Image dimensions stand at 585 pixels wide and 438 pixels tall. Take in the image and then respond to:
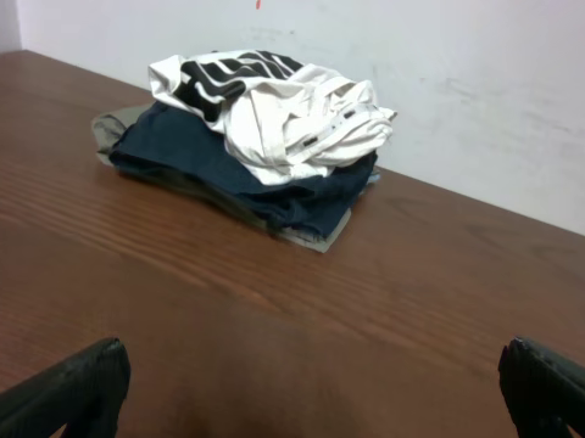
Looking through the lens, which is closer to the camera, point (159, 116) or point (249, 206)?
point (249, 206)

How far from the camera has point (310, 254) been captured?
0.393 m

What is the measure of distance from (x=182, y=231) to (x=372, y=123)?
8.43 inches

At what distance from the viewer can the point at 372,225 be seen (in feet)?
1.526

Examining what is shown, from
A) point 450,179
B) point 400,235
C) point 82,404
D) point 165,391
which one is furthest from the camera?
point 450,179

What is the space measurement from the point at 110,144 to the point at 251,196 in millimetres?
171

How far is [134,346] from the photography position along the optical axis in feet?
0.883

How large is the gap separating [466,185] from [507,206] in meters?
0.076

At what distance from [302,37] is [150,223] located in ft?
1.108

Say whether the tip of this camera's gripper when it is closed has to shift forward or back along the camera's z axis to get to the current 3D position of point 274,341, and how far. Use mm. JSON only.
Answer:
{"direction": "forward", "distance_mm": 203}

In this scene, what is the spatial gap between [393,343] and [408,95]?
0.368 m

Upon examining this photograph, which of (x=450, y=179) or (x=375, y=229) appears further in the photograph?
(x=450, y=179)

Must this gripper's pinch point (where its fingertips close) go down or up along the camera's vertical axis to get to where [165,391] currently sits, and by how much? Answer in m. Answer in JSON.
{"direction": "down", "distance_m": 0.073}

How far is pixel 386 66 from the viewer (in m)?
0.537

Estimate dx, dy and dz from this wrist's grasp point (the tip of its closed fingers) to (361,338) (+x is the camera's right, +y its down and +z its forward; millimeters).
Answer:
(51, 64, 224)

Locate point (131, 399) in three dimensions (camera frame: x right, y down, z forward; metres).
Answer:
(-0.096, 0.108, 0.240)

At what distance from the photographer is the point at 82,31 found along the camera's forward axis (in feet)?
2.014

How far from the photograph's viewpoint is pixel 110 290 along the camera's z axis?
0.302m

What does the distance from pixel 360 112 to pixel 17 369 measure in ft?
1.112

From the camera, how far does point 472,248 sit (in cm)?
47.8

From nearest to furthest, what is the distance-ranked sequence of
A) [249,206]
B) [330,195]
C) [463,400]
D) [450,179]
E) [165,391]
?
[165,391]
[463,400]
[249,206]
[330,195]
[450,179]

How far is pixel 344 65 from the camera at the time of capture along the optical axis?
549 mm

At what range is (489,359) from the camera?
1.089 feet

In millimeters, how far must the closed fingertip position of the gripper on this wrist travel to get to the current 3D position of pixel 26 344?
237

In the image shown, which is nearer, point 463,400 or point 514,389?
point 514,389

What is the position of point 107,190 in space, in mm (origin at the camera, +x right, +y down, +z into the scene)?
(-181, -28, 401)

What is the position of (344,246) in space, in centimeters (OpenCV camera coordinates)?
(5.6, 2.9, 41.8)
